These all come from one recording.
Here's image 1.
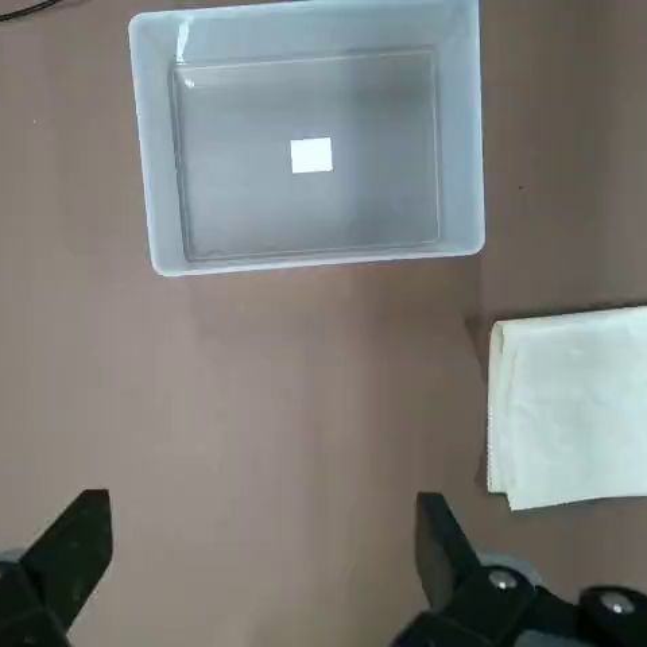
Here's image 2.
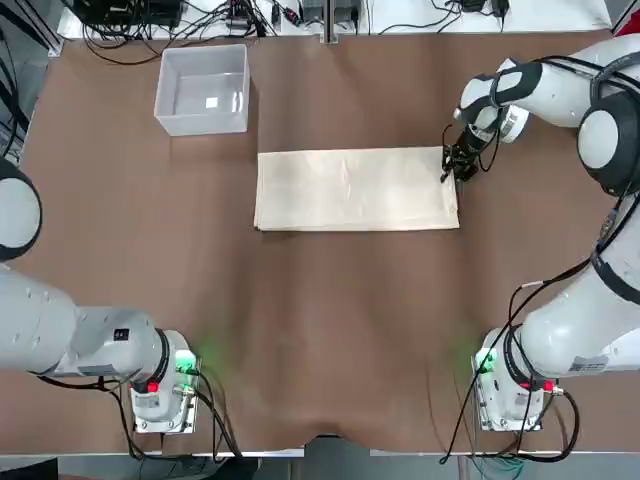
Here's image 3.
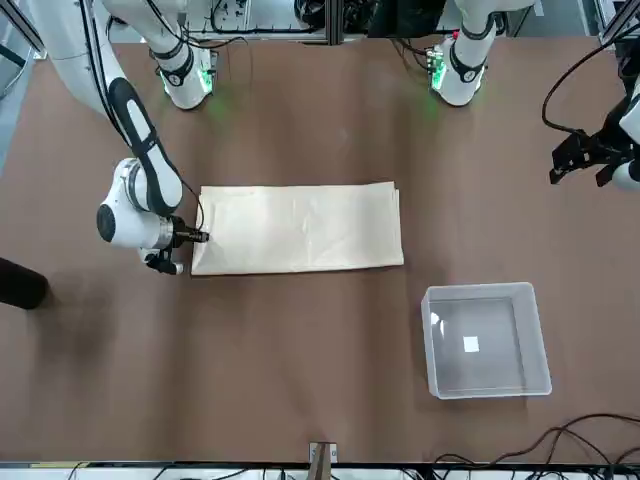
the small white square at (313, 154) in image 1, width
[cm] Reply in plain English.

I'd estimate 4.7 cm.

